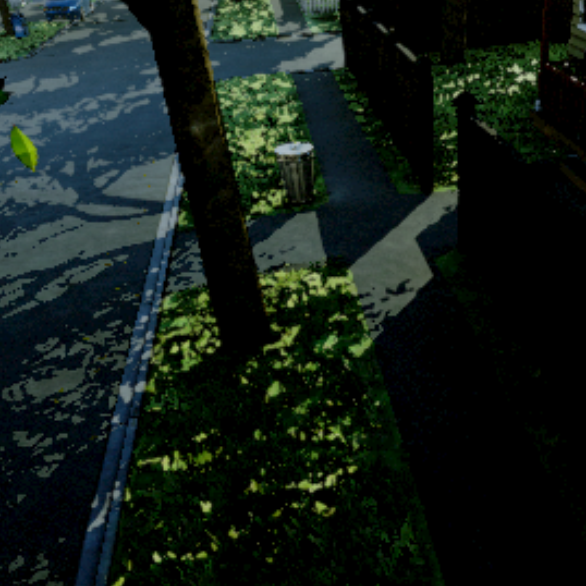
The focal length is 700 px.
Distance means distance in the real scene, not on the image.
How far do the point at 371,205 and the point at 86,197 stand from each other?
19.4 ft

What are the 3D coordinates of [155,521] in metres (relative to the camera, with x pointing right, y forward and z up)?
(-1.25, 6.52, -2.18)

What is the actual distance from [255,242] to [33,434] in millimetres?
4971

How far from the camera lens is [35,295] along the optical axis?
11.1 m

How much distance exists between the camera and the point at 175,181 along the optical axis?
15.2 metres

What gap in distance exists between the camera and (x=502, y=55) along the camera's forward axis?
21770 mm

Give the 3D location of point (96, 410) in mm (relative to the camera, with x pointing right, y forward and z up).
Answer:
(-2197, 8288, -1417)

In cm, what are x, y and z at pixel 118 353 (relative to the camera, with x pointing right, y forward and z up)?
(-218, 936, -86)

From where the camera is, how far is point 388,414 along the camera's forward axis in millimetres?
7260

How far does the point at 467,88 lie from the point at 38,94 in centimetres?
1350

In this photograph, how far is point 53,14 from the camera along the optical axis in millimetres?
37358

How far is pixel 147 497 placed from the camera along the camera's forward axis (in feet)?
22.4

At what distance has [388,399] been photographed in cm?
749

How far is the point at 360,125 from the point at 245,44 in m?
13.1

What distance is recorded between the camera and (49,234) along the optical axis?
43.6 feet

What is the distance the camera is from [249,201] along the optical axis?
13322 millimetres

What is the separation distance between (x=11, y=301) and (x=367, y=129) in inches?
357

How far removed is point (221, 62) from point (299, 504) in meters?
22.2
